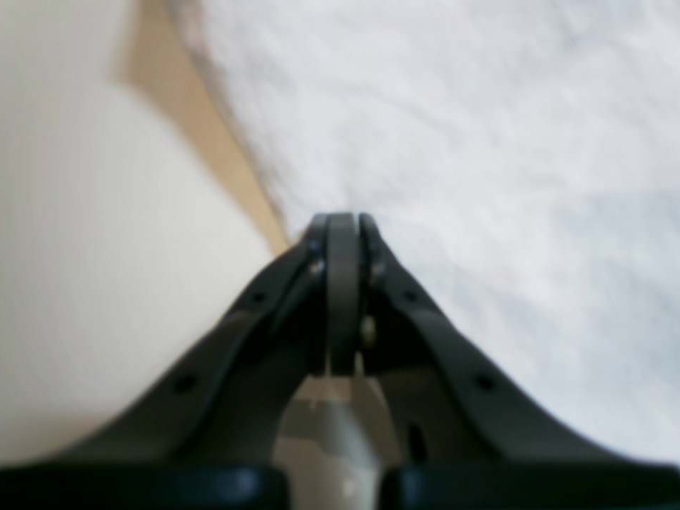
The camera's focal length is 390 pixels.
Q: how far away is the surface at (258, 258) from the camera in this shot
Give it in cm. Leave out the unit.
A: 12.9
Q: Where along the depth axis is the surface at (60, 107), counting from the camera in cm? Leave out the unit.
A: 14.6
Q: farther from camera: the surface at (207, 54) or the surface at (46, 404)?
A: surface at (46, 404)
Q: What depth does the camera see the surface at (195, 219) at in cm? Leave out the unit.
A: 13.5
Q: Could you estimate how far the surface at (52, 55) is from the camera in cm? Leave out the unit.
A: 14.5
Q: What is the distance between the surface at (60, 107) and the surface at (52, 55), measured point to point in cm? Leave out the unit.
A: 1.9
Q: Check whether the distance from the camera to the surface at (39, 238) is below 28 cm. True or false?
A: true
